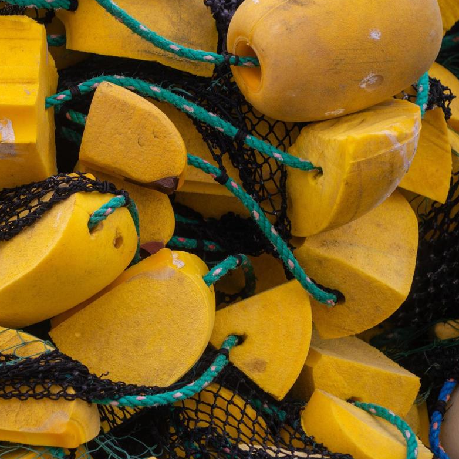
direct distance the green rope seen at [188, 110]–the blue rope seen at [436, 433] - 32.7 cm
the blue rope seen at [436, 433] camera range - 93.2 cm
